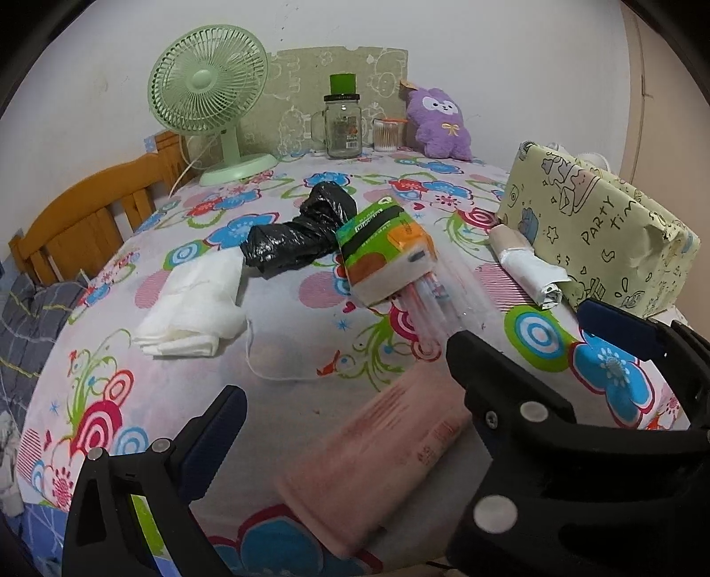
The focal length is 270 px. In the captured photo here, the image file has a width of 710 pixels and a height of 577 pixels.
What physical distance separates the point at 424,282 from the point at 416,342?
36 millimetres

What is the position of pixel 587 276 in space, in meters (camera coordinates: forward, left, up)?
(0.137, -0.158, 0.024)

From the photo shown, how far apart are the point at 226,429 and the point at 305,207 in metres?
0.18

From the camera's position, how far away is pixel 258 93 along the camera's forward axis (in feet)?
1.10

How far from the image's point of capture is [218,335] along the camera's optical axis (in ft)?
0.45

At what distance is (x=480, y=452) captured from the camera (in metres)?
0.10

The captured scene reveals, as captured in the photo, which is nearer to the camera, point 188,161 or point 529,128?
point 188,161

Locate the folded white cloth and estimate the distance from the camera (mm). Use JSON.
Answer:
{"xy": [195, 306], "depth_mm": 137}

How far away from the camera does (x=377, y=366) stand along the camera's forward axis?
0.14 meters

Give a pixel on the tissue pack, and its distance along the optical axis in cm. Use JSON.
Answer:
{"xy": [386, 253], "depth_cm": 15.2}

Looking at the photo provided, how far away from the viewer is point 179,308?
13.8 cm

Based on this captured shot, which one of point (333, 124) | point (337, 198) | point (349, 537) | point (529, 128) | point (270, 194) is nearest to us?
point (349, 537)

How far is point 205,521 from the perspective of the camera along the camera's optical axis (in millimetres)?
76

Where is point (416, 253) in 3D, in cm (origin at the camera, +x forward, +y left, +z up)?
(15.0, -3.3, 3.2)

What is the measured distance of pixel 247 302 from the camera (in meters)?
0.18

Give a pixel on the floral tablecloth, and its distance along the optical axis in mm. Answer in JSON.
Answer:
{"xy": [284, 337], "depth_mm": 153}

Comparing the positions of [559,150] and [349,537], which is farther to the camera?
[559,150]

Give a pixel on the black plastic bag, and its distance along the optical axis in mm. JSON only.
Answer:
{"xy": [297, 235], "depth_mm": 193}

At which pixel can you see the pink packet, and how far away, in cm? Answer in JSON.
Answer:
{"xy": [377, 457], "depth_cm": 9.6}

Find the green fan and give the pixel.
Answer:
(209, 89)

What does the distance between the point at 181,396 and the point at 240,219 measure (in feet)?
0.73

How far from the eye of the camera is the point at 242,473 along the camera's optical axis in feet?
0.31

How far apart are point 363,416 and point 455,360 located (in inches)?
1.81
